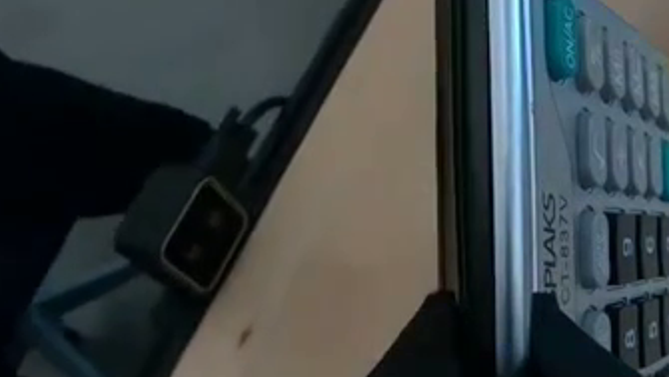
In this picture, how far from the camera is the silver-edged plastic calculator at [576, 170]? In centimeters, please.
I'd estimate 12.1 centimeters.
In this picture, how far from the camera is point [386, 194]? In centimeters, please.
I'd estimate 32.7 centimeters.
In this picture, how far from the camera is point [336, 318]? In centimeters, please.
I'd estimate 30.1 centimeters.
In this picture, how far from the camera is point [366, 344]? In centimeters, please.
I'd estimate 29.1 centimeters.
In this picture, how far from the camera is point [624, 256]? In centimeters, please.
I'd estimate 12.9 centimeters.
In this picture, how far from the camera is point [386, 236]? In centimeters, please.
I'd estimate 31.6 centimeters.
